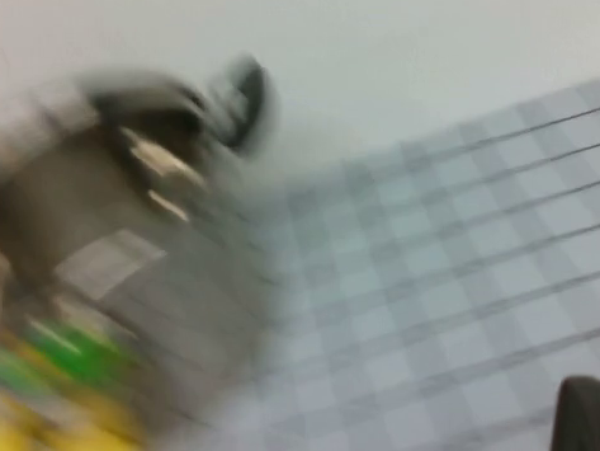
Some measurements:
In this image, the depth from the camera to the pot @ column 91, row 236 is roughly 41.5 centimeters.
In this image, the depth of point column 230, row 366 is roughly 46.4 centimeters.
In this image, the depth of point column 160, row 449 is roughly 45.9 centimeters.
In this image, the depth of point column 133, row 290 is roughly 40.3 centimeters.
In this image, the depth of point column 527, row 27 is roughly 58.4 centimeters.
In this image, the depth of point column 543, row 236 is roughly 49.9 centimeters.
